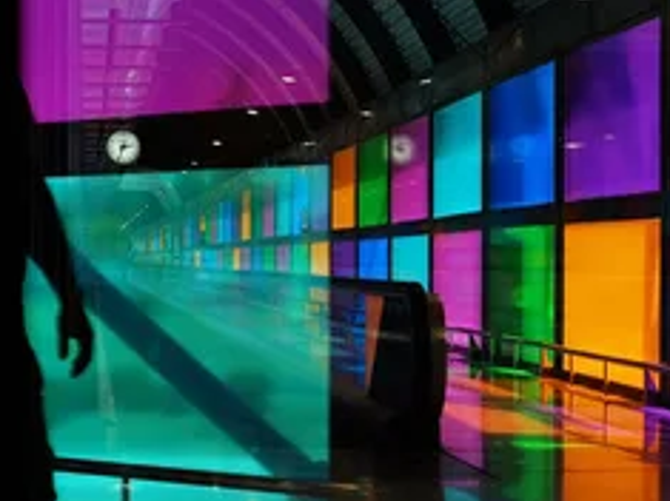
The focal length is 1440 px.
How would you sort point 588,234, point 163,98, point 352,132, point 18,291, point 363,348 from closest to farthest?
point 18,291 < point 363,348 < point 588,234 < point 163,98 < point 352,132

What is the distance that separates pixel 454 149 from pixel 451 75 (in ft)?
4.19

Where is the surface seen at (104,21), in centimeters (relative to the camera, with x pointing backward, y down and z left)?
(-2073, -326, 329)

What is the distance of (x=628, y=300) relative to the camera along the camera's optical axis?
16604 millimetres

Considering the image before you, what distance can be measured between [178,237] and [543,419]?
2202 centimetres

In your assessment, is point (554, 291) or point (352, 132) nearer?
point (554, 291)

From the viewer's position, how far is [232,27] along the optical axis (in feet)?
95.4

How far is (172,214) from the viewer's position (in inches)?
1189

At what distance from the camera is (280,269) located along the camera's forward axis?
100 ft

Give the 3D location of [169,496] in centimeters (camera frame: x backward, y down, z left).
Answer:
(-955, 164, 110)

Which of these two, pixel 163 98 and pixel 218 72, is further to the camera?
pixel 218 72

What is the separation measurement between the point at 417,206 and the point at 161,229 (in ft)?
44.7

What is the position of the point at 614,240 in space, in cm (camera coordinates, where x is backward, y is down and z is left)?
(-1703, -12, -330)

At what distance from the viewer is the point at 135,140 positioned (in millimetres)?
17831

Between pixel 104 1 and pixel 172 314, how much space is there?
54.9ft

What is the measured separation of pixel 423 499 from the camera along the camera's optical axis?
30.4ft

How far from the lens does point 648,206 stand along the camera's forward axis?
51.9 feet

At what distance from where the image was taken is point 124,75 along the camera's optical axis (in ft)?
75.2

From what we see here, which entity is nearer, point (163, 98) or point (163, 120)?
point (163, 120)

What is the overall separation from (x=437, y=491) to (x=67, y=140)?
646 centimetres

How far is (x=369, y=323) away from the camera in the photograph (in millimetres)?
13272

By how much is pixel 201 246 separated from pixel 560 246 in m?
23.3

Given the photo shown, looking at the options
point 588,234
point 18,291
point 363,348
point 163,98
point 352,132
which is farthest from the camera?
point 352,132
